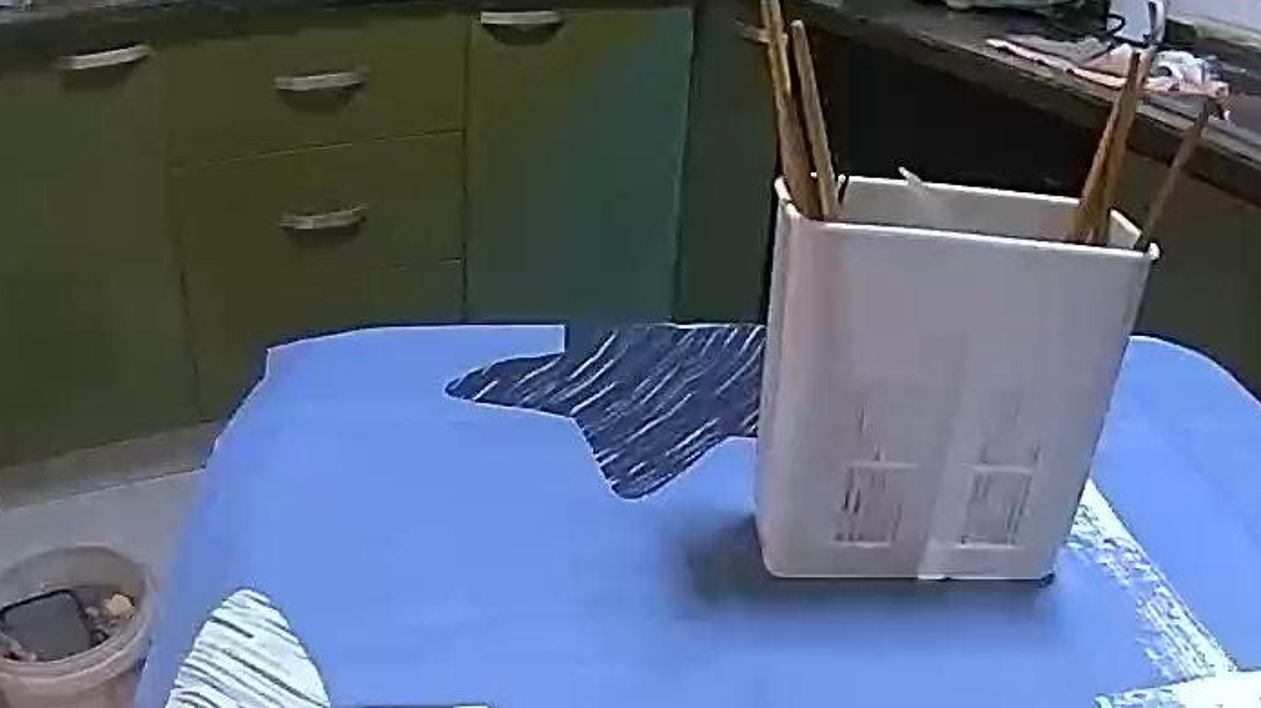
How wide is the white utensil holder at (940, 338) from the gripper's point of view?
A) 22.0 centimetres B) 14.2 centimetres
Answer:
B
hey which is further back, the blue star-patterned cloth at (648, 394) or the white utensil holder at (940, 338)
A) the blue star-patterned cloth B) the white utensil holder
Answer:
A
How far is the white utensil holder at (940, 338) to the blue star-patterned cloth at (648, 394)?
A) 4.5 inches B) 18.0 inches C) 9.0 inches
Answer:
C
